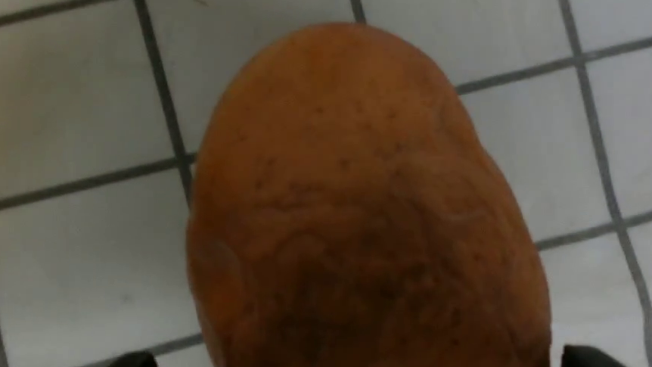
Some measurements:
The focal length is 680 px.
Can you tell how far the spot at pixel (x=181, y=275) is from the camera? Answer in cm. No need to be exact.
Maybe 16 centimetres.
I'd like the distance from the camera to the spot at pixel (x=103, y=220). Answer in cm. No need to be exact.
I'd say 16 centimetres.
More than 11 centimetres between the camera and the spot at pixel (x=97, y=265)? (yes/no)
yes
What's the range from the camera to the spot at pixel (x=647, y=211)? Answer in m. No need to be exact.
It's 0.17 metres away.
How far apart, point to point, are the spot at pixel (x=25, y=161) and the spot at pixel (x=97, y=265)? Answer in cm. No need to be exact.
Close to 3 centimetres.
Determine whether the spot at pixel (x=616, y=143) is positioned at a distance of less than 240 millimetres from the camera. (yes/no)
yes
